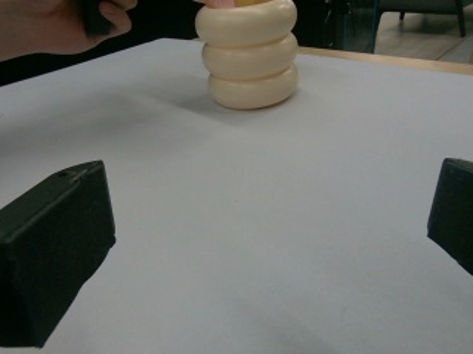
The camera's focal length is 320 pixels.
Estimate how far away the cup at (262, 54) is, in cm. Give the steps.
Real size ≈ 9.5 cm
Endpoints: (203, 57), (296, 53)
Size in the image = sqrt((296 - 203)^2 + (57 - 53)^2) = 93 px
Distance from the camera = focal length * real size / size in the image = 320 * 9.5 / 93 = 32.7 cm
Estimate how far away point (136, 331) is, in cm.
15.3
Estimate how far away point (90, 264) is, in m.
0.078
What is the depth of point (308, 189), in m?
0.224
